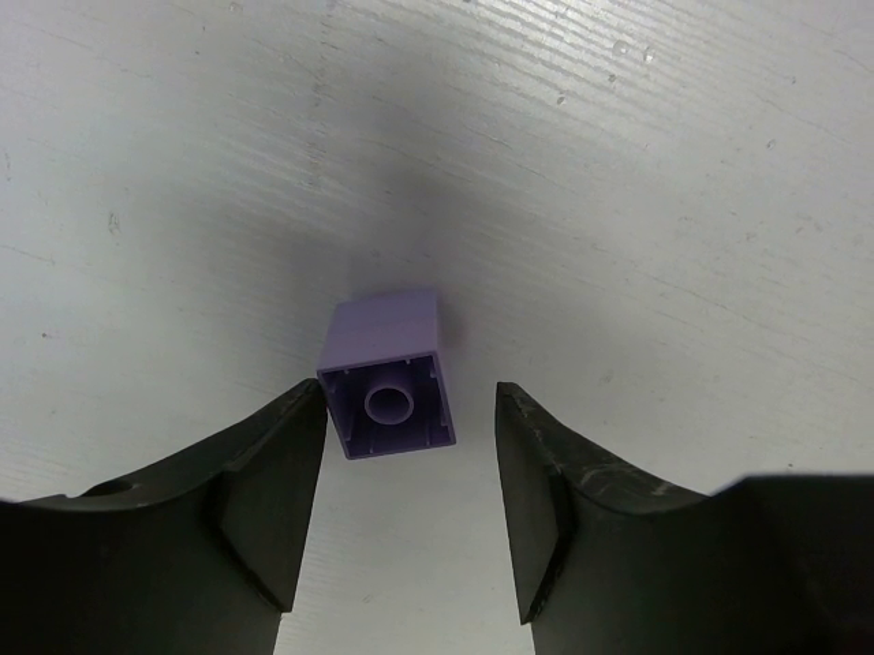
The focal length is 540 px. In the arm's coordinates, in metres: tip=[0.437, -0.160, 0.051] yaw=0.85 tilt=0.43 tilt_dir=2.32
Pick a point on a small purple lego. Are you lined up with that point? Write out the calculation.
Small purple lego: at (380, 375)
Spot straight below the gripper: (407, 392)
Offset right in the image: about -0.007 m
Offset up in the image: about 0.010 m
Image right, in the arm's axes = (cos(yaw), sin(yaw)) = (cos(0.85), sin(0.85)) = (0.660, 0.751)
Image up, in the arm's axes = (-sin(yaw), cos(yaw)) = (-0.751, 0.660)
Move = offset right * image right + offset up * image up = -0.007 * (0.660, 0.751) + 0.010 * (-0.751, 0.660) = (-0.012, 0.001) m
Goal = tip + move = (0.437, -0.160) + (-0.012, 0.001) = (0.425, -0.159) m
Length of the move = sqrt((-0.012)^2 + 0.001^2) = 0.012 m
Lined up (within 0.02 m)? 0.012 < 0.02, so yes
